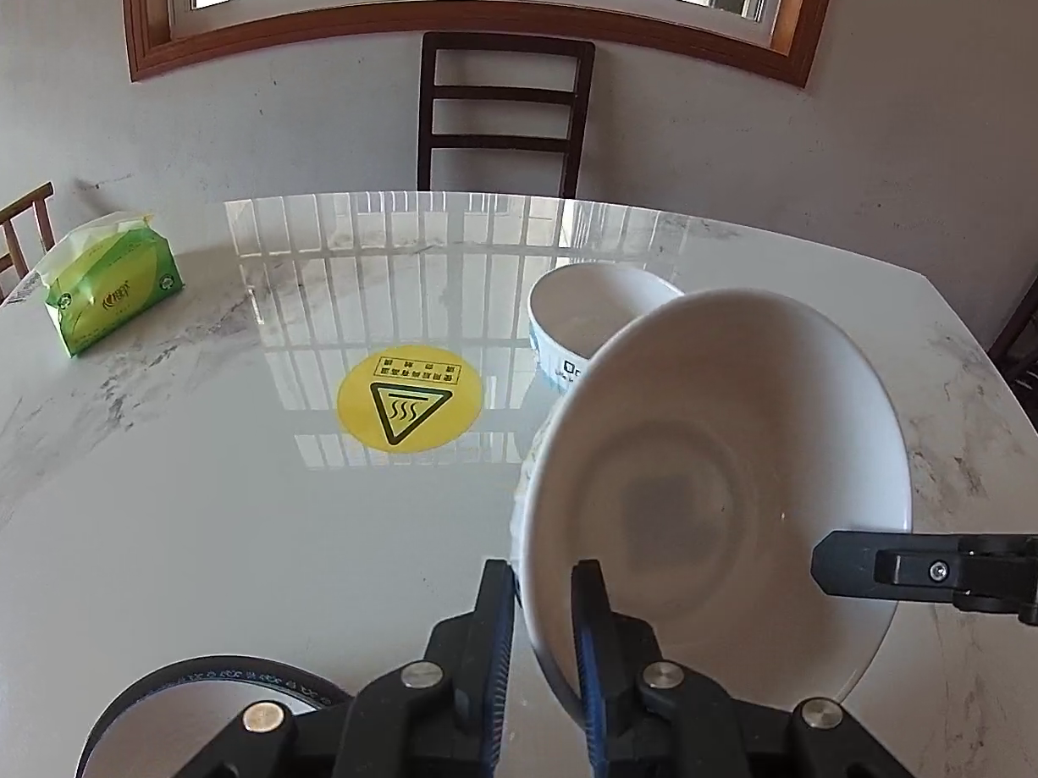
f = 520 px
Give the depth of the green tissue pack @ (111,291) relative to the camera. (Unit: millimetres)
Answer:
Approximately 325 mm.
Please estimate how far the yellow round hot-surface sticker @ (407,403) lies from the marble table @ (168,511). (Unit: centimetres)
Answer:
Approximately 17 cm.
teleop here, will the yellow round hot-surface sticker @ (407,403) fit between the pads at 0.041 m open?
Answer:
No.
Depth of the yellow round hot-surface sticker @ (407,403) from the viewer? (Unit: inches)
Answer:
Approximately 13 in.
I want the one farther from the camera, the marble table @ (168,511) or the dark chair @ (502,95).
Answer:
The dark chair.
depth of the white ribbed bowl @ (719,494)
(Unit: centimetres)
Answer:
Approximately 16 cm.
